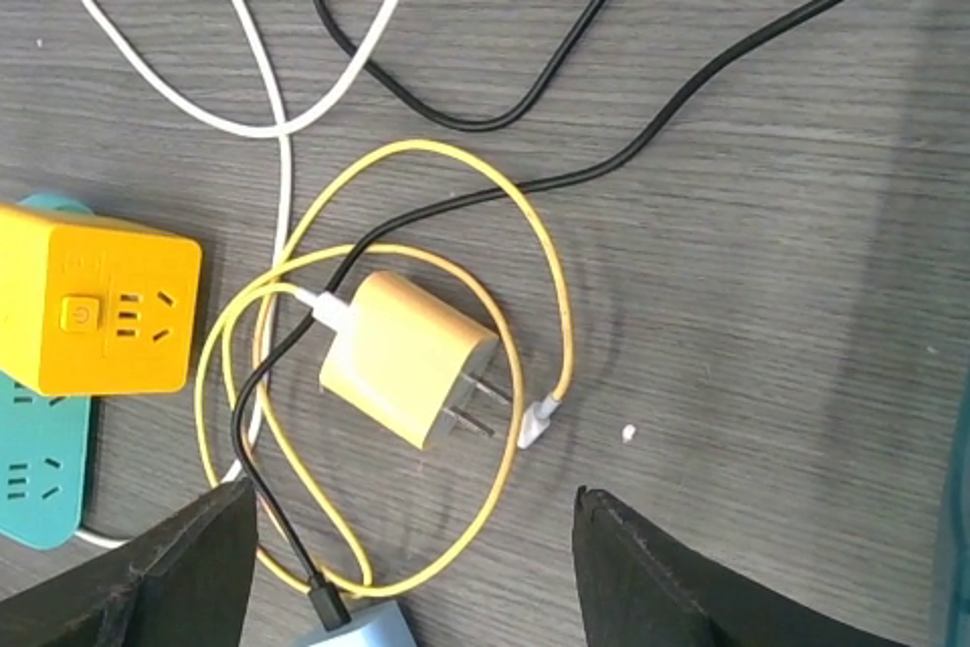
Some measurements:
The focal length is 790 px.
[request] Passing an item from the spot of the yellow socket cube @ column 85, row 300 to the spot of the yellow plug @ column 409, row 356, which image direction does it move: left or right?
[reply] right
[request] Hit the yellow socket cube @ column 85, row 300 from its left side, as seen in the image: would it move toward the picture's middle?
[reply] yes
